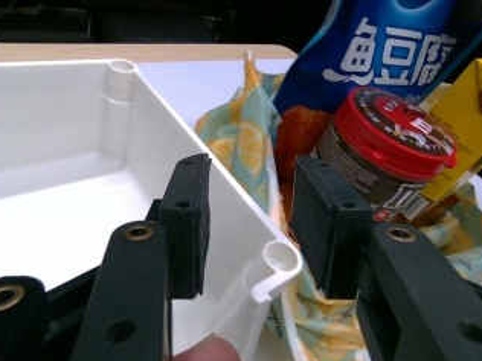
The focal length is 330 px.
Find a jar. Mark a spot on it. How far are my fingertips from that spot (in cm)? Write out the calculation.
Where the fingertips would meet: at (260, 201), depth ≈ 11.2 cm
Jar: at (388, 140), depth ≈ 15.7 cm
Ahead = object depth - fingertip depth = 15.7 - 11.2 = 4.5 cm
Right of the fingertips ≈ 6.5 cm
Down from the fingertips ≈ -2.6 cm
Straight-line distance = sqrt(ahead^2 + right^2 + down^2) = sqrt(4.5^2 + 6.5^2 + (-2.6)^2) = 8.3 cm
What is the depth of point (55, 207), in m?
0.23
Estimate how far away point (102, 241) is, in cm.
21.8
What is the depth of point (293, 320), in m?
0.18
